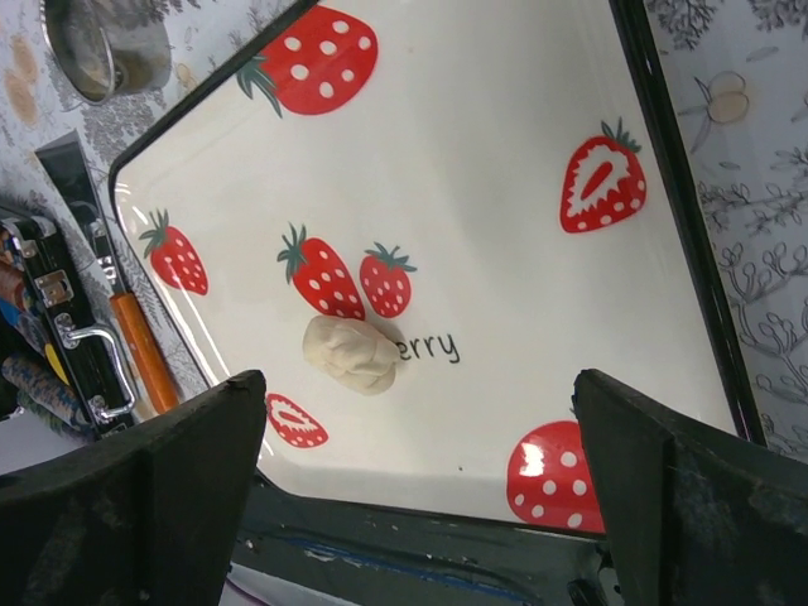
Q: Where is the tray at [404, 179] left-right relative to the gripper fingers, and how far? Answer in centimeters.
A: 0.7 cm to the left
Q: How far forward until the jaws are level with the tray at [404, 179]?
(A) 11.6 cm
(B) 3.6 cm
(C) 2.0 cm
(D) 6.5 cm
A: (A) 11.6 cm
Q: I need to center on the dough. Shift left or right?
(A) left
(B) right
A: (A) left
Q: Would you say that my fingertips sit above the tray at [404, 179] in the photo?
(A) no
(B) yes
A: (A) no
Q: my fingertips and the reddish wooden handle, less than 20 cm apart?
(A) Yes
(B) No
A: (B) No
